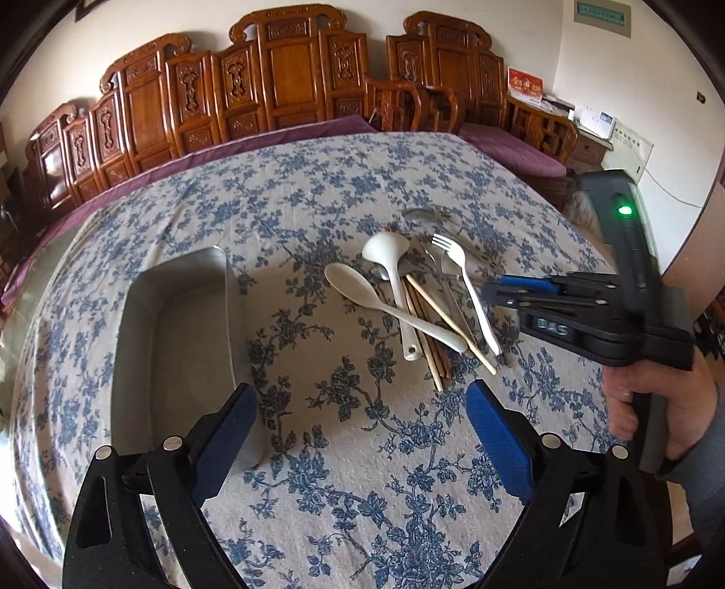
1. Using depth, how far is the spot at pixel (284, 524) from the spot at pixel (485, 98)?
174.4 cm.
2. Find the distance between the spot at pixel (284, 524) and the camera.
14.9 cm.
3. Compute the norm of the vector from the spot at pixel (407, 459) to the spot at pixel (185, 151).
139.1 cm.
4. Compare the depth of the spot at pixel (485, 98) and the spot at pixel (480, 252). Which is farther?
The spot at pixel (485, 98).
